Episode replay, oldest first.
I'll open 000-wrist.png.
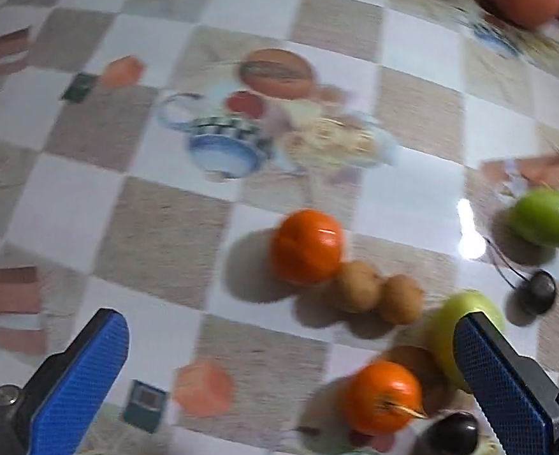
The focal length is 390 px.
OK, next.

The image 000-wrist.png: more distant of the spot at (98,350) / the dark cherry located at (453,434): The dark cherry located at (453,434).
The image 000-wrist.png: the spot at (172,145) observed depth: 220 mm.
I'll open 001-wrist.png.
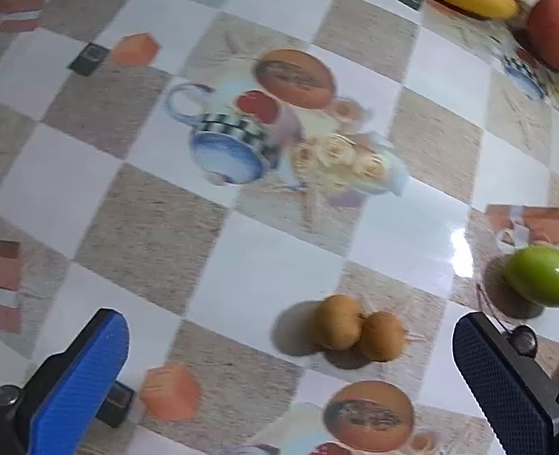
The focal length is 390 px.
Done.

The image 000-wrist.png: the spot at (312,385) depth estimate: 186 mm.
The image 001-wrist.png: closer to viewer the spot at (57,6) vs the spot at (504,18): The spot at (57,6).
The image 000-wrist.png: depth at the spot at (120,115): 224 mm.
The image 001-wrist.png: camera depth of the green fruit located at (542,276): 191 mm.
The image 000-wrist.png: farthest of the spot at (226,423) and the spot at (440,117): The spot at (440,117).
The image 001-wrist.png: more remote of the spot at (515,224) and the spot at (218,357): The spot at (515,224).
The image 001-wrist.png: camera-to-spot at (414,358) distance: 199 mm.
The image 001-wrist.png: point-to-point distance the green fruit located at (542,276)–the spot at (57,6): 371 mm.
